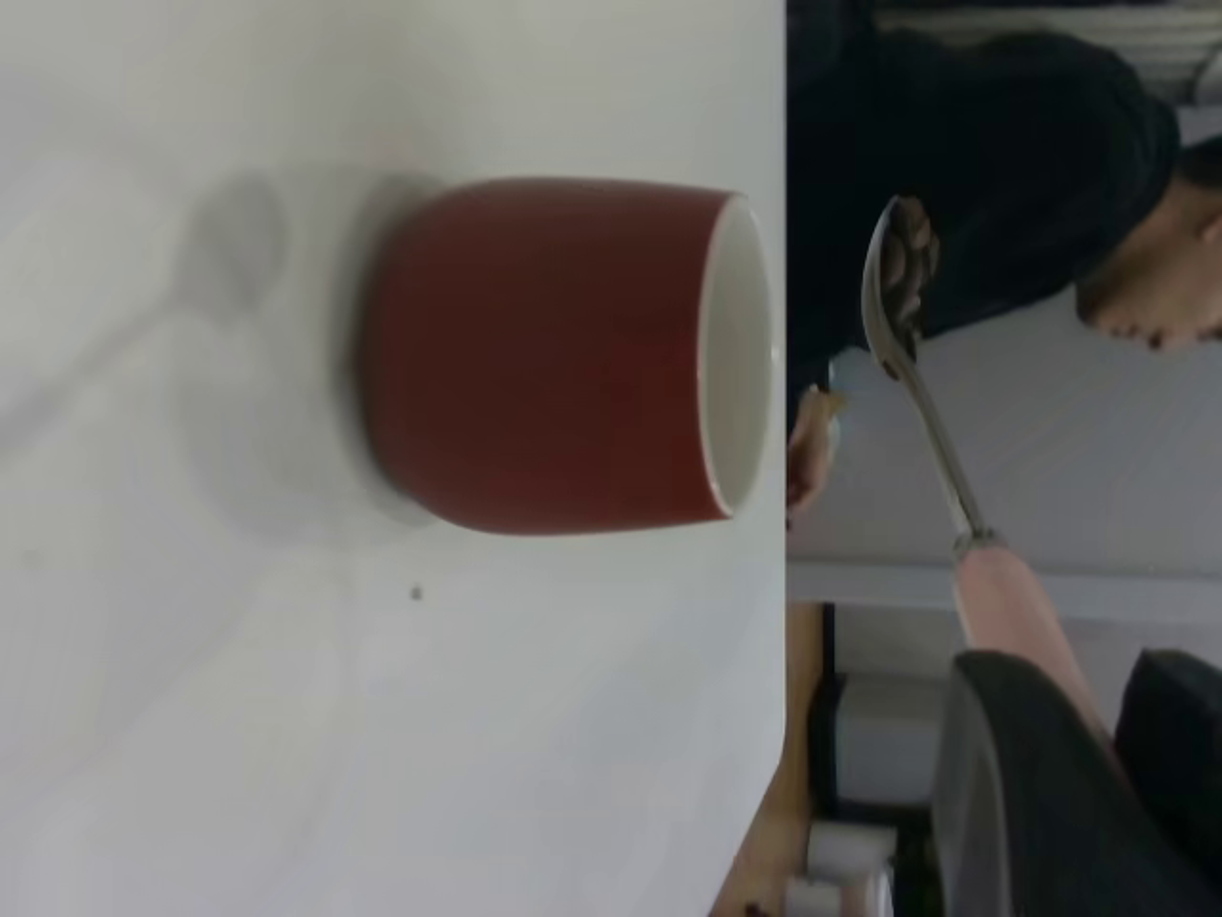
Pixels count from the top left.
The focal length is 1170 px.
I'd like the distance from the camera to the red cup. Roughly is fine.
About 26 centimeters.

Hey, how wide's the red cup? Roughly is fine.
About 11 centimeters.

